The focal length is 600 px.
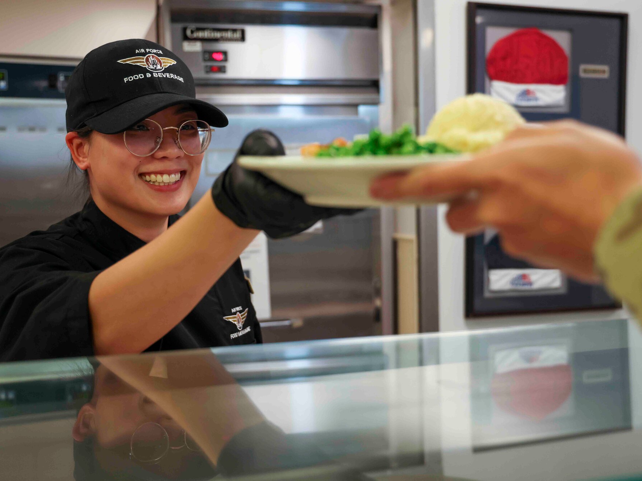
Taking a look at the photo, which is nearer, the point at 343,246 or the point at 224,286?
the point at 224,286

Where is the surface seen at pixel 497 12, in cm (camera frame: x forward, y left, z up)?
(237, -70, 90)

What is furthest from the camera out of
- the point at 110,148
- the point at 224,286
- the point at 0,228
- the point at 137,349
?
the point at 0,228

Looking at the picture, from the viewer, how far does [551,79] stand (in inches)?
96.1

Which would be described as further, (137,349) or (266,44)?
(266,44)

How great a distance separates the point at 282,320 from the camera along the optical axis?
7.87 feet

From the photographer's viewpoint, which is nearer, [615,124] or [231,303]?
[231,303]

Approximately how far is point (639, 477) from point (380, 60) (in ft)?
6.92

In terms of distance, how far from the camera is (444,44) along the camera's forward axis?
236 cm

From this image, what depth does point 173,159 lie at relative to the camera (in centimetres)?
108

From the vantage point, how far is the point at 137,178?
42.3 inches

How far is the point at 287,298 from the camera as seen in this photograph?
2.40m

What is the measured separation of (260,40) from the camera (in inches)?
92.0

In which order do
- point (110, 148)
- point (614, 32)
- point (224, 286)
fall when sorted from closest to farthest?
point (110, 148) < point (224, 286) < point (614, 32)

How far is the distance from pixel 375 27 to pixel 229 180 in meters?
2.00

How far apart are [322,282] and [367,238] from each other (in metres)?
0.27

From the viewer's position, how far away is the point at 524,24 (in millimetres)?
2401

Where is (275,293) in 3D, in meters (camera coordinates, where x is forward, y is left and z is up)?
(2.39, 0.18, -0.21)

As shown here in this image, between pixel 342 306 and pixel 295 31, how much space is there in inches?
43.9

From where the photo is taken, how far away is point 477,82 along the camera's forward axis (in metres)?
2.38

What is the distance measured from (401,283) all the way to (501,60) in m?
0.99

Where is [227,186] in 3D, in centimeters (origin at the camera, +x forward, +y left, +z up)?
(69, 11, 6)

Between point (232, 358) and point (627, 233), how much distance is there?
60 centimetres
